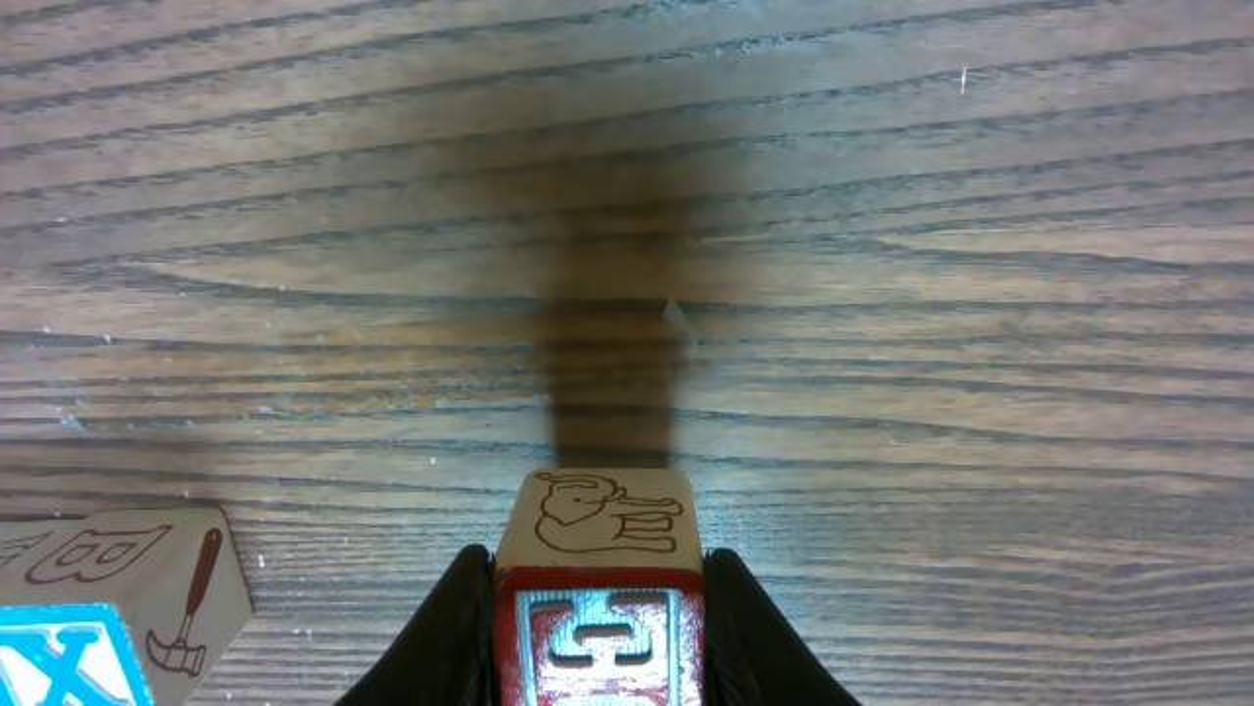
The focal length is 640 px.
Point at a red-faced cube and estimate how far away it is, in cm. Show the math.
Location: (598, 557)
Opposite edges: (498, 588), (702, 588)
Apparent size = 702 - 498 = 204 px
True size ≈ 2.7 cm
Distance = focal length · true size / apparent size = 640 · 2.7 / 204 = 8.5 cm
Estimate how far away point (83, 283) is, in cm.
12.1
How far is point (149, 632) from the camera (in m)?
0.115
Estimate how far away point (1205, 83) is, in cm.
10.6
